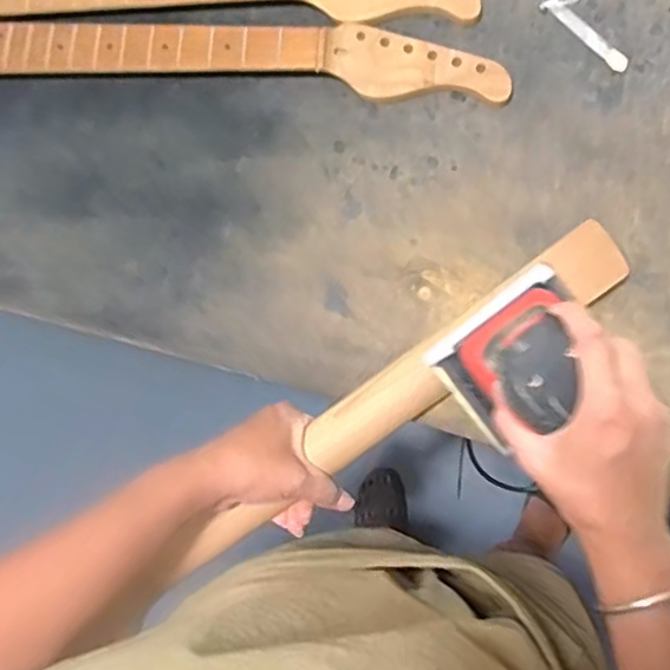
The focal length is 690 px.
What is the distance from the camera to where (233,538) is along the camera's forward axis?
1.934 ft

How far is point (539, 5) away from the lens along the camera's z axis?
2.045ft

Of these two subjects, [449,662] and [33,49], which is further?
[33,49]

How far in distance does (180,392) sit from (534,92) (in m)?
2.178

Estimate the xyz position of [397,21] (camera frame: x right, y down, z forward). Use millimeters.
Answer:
(64, -313, 650)

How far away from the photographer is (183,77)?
669 mm

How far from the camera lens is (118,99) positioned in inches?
26.80

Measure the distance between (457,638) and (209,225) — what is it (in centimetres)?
44.7

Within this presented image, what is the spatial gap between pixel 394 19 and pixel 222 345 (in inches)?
13.97

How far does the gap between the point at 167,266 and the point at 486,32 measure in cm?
38.0

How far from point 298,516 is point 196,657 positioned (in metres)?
0.342

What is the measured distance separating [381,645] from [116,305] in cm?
45.9

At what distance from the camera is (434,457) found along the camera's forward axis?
4.529ft

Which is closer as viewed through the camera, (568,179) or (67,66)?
(568,179)

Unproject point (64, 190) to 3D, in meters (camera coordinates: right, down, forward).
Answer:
(-0.256, -0.145, 0.695)

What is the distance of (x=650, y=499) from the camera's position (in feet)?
1.370

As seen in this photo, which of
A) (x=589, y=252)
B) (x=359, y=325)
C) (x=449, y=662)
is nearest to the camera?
(x=449, y=662)

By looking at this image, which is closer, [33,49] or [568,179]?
[568,179]

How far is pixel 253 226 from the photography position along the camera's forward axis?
653mm

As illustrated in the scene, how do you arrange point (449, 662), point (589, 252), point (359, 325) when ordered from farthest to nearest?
point (359, 325) → point (589, 252) → point (449, 662)

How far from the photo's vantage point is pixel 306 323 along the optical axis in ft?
2.073

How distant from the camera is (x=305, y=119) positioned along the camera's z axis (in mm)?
657

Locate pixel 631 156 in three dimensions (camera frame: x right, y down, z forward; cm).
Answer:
(27.4, -16.6, 58.8)
